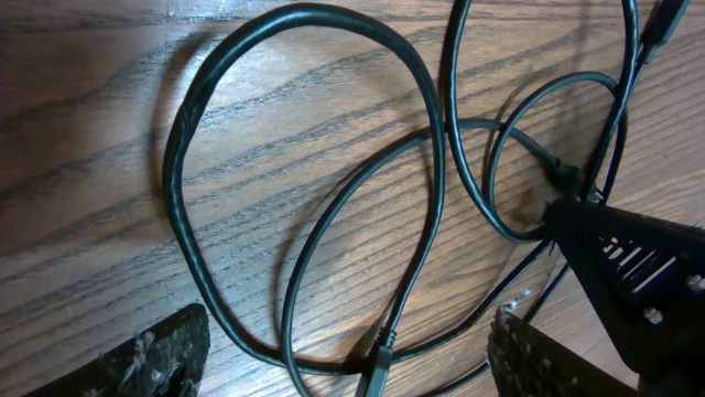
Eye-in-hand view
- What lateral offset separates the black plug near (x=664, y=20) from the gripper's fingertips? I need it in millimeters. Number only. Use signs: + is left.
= -169
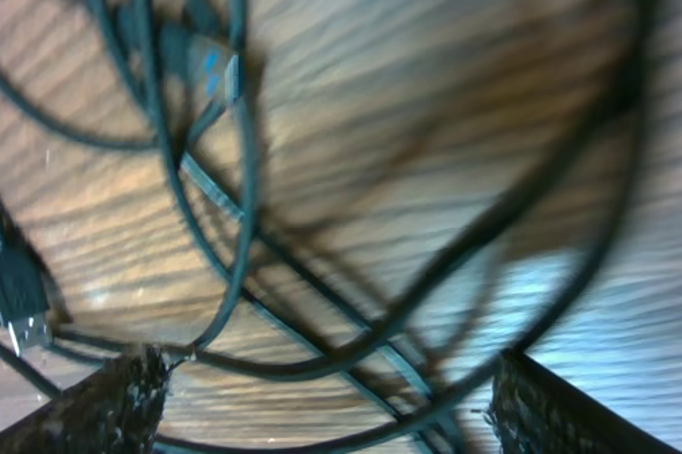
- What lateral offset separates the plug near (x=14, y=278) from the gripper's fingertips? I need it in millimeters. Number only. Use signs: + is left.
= 124
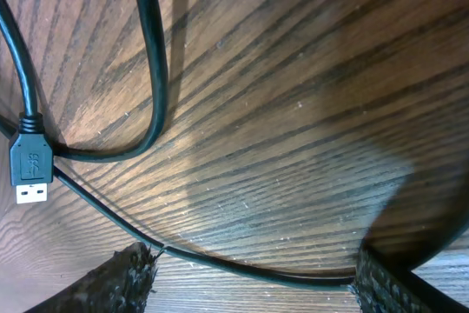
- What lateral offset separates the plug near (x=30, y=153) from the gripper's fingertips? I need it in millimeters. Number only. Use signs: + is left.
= 106
